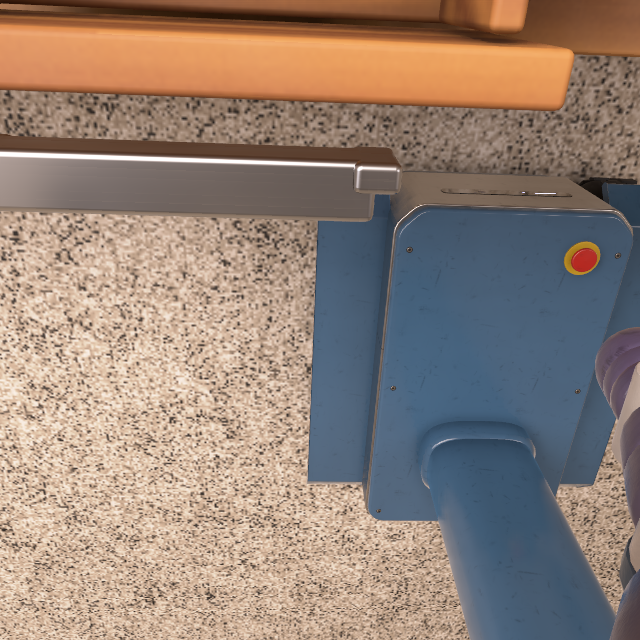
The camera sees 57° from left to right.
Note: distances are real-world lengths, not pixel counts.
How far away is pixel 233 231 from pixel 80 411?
518mm

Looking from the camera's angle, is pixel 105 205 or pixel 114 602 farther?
pixel 114 602

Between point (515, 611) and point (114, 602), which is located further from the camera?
point (114, 602)

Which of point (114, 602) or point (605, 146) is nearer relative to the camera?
point (605, 146)

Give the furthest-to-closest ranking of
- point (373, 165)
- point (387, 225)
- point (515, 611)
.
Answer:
point (387, 225)
point (515, 611)
point (373, 165)

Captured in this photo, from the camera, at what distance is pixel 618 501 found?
1.380m

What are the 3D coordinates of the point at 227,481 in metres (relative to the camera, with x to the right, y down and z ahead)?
(-0.208, 0.363, 1.316)

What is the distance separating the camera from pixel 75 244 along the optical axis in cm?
103.4

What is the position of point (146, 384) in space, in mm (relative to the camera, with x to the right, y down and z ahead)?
(-350, 130, 1183)

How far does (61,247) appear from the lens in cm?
103.6

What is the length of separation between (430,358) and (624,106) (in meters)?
0.529

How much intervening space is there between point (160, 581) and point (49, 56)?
1564mm

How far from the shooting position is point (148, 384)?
1.183 m

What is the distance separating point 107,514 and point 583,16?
1399 millimetres

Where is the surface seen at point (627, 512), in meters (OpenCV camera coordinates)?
(0.734, 0.459, 1.399)

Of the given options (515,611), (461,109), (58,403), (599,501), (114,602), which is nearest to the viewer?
(515,611)

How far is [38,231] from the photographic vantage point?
1021 mm

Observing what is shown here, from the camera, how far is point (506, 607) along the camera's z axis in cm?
63.4

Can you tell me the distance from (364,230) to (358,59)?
70.9 cm

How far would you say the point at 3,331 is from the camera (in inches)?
43.89

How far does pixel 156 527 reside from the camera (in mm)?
1380

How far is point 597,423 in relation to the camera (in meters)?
1.001

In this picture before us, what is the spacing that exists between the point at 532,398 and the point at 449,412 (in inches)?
4.98
